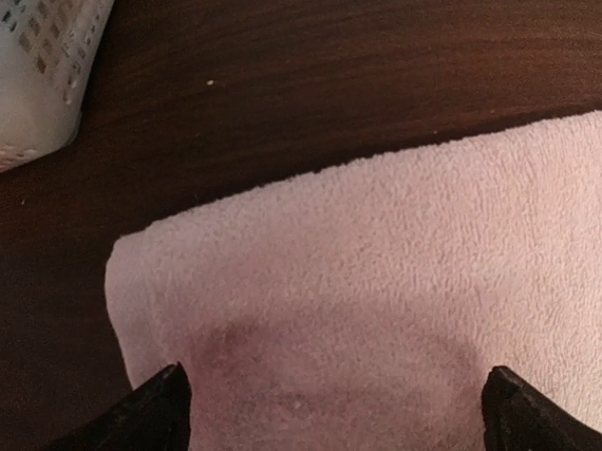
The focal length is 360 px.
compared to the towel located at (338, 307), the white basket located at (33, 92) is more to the left in this shot.
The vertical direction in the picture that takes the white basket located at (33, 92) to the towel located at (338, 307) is down.
